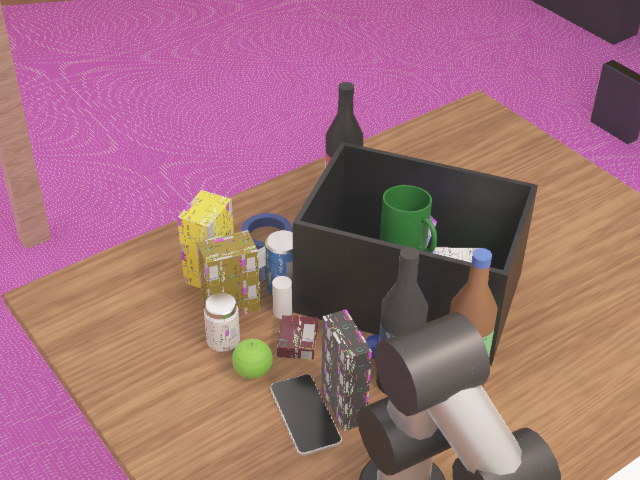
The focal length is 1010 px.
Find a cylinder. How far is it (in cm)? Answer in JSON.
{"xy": [282, 296], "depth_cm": 184.9}
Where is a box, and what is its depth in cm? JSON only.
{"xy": [345, 367], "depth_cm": 159.2}
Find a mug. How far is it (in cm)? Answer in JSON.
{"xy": [407, 222], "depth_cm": 175.2}
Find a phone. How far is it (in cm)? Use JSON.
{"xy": [305, 415], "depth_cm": 170.4}
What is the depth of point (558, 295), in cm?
194.3
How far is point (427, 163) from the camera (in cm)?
189.1
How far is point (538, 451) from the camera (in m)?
1.418
